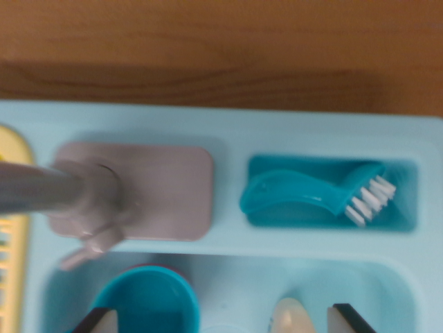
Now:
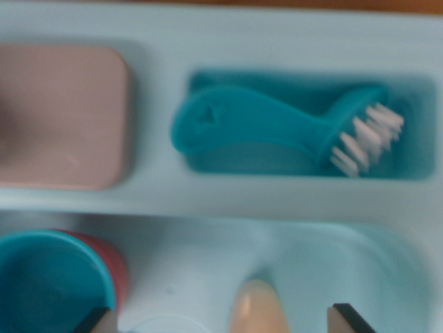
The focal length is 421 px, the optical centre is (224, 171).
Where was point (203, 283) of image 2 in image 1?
[249, 300]
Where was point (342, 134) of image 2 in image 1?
[353, 198]
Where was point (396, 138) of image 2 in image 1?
[391, 198]
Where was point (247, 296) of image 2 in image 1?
[287, 311]
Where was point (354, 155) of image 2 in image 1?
[361, 212]
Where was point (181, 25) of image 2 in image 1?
[243, 126]
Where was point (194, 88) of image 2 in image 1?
[251, 167]
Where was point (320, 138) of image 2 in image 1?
[338, 200]
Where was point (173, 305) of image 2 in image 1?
[226, 317]
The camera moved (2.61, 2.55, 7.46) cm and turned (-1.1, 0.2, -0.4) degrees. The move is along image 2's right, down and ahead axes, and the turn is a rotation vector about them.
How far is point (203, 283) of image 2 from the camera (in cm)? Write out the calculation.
Match in image 1: (249, 300)
Lens distortion: small
Corrected for the turn = (249, 300) rotated by (1.1, -0.2, 0.4) degrees = (247, 291)
Shift in x = 247 - 203 = 44 px
Pixels from centre = 247 - 224 = 23 px
Depth = (focal length × move right - pixels from centre × move ahead) / shift = (421 × 2.61 - 23 × 7.46) / 44 = (1098.81 - 171.58) / 44 = 927.23 / 44 = 21.1 cm
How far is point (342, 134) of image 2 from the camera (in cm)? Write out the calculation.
Match in image 1: (353, 198)
Lens distortion: small
Corrected for the turn = (353, 198) rotated by (1.1, -0.2, 0.4) degrees = (351, 191)
Shift in y = 191 - 134 = 57 px
Pixels from centre = 191 - 171 = 20 px
Depth = (focal length × move down - pixels from centre × move ahead) / shift = (421 × 2.55 - 20 × 7.46) / 57 = (1073.55 - 149.2) / 57 = 924.35 / 57 = 16.2 cm
